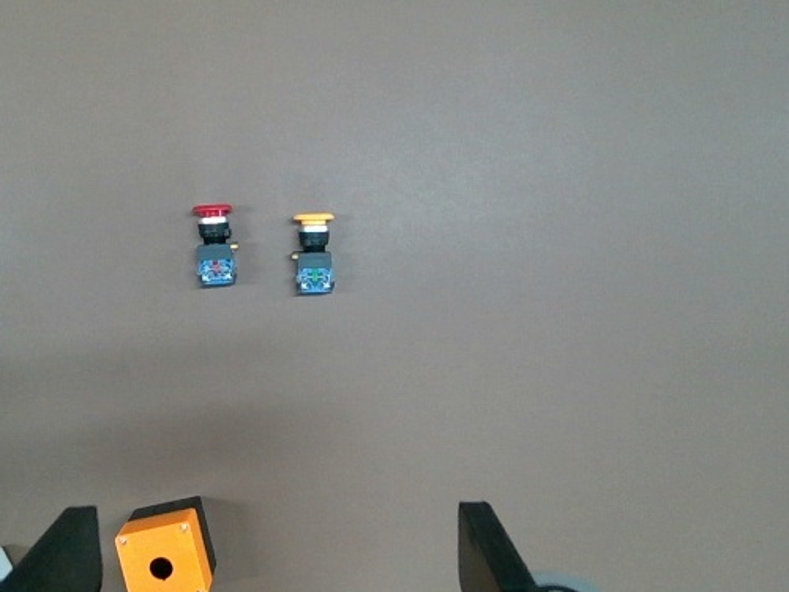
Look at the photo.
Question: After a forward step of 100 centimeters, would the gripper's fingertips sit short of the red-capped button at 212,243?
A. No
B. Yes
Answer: A. No

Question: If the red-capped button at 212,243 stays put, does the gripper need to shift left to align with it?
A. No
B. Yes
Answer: B. Yes

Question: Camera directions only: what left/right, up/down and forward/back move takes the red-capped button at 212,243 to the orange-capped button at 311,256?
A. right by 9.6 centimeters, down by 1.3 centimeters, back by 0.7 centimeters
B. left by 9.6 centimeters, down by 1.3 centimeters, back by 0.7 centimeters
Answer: A. right by 9.6 centimeters, down by 1.3 centimeters, back by 0.7 centimeters

